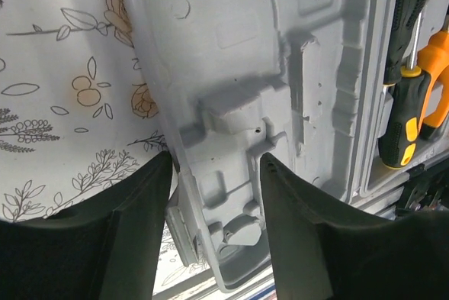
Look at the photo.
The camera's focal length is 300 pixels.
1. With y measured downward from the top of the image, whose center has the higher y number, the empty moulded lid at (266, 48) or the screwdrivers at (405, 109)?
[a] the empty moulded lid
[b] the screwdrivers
[b]
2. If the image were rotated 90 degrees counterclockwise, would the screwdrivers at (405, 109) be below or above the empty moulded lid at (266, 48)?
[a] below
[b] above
[b]
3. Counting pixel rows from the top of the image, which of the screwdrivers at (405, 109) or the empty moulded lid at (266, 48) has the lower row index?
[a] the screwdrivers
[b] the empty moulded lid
[b]
